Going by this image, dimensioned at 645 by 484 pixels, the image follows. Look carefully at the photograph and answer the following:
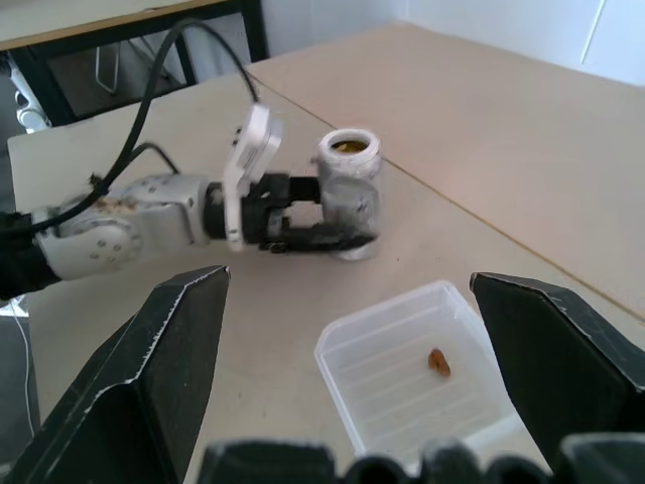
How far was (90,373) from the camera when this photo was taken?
0.194ft

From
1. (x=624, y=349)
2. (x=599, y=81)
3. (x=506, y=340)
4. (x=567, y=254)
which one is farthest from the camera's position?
(x=599, y=81)

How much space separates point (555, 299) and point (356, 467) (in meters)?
0.050

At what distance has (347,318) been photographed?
0.303 metres

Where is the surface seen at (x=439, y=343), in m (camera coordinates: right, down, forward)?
(0.089, 0.074, 0.288)

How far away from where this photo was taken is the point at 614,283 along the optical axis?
316 millimetres

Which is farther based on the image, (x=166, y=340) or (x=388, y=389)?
(x=388, y=389)

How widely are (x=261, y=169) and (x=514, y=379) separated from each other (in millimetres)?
237

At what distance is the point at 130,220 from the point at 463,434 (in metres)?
0.267

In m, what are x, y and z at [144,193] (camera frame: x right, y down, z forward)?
(-0.130, -0.036, 0.298)

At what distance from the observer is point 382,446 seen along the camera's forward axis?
241 millimetres

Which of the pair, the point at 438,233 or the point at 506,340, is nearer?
the point at 506,340

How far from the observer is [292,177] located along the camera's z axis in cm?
31.9

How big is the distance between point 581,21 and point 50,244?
75.0 centimetres

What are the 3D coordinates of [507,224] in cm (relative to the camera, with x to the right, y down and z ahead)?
(18.2, -1.6, 37.8)

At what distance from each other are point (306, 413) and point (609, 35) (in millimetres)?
677

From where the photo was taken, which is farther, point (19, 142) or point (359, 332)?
point (19, 142)

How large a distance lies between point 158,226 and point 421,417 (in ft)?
0.744

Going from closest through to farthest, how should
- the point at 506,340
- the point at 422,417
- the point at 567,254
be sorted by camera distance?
the point at 506,340 < the point at 422,417 < the point at 567,254

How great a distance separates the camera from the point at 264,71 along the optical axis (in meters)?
0.727

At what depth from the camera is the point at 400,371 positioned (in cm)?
27.6

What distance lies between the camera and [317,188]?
0.320 metres

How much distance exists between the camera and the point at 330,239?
12.21 inches
